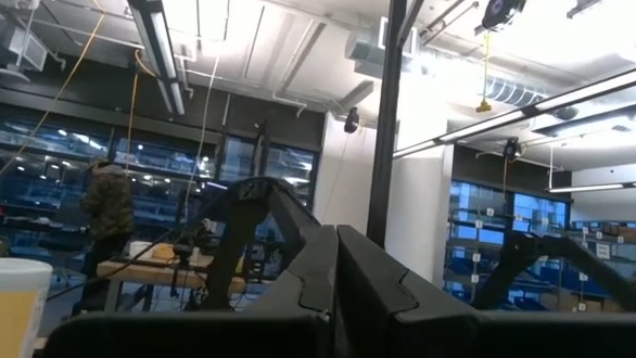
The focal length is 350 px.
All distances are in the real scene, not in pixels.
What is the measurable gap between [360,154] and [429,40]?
1706mm

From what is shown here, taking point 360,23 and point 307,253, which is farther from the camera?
point 360,23

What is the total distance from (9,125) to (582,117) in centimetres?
607.3

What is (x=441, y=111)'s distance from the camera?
3936 millimetres

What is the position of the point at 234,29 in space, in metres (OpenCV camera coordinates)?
(-0.777, -1.394, 3.260)

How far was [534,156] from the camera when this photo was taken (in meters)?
4.944

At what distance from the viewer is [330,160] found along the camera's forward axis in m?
4.348

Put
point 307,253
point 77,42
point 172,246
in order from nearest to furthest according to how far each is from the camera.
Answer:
point 307,253 → point 172,246 → point 77,42

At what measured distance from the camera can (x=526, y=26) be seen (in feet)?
8.852

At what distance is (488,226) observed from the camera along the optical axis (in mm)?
4710

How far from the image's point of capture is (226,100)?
14.348 feet

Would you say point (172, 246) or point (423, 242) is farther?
point (423, 242)

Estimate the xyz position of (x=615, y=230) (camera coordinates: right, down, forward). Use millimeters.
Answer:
(3763, 652, 4502)

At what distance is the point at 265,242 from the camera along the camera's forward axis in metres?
2.419

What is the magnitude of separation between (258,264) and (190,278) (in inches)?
23.52

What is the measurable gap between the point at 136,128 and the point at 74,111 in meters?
0.705

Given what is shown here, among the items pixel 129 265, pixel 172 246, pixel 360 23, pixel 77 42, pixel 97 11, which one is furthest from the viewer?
pixel 77 42

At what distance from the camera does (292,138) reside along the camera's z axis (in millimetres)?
4449

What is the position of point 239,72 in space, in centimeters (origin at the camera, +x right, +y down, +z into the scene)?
(-90.2, -122.2, 400.1)

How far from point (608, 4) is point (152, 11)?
2.973m

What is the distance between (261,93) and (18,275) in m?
4.053

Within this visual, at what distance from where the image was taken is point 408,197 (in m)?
4.088

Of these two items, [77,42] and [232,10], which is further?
[77,42]
